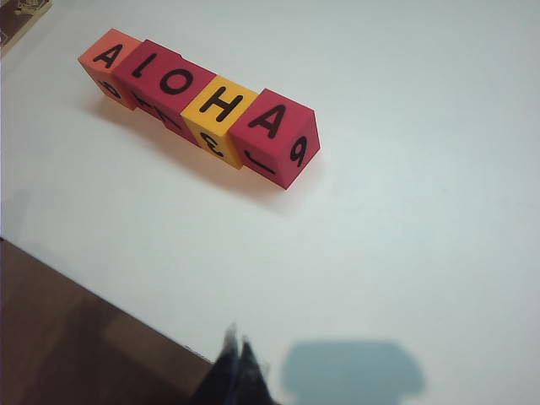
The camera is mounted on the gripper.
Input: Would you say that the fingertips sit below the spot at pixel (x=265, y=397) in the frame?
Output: no
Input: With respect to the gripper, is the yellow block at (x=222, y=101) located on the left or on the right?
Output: left
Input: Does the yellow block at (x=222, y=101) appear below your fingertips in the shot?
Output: no
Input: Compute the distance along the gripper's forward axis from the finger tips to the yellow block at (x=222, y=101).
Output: 25.4 centimetres
